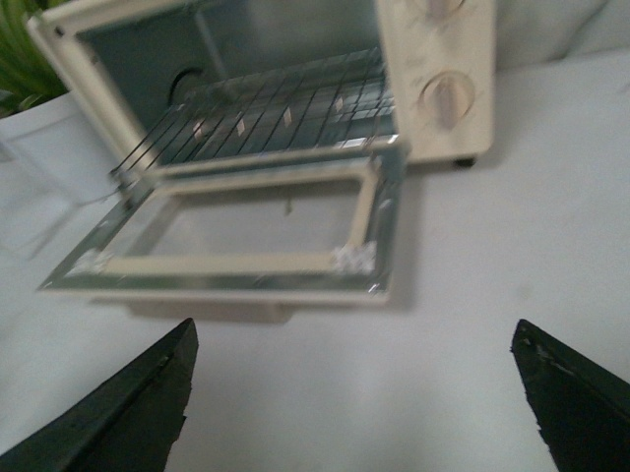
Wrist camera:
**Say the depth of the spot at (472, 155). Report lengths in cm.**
Its depth is about 33.6 centimetres.

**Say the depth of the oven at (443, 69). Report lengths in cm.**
I'd estimate 26.9 centimetres.

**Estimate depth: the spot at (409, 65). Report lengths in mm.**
Roughly 273 millimetres.

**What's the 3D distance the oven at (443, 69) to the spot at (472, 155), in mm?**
About 93 millimetres, straight-line.

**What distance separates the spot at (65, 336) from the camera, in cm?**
The spot at (65, 336) sits about 32.2 centimetres away.

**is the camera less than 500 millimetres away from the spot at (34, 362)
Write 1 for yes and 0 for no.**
1

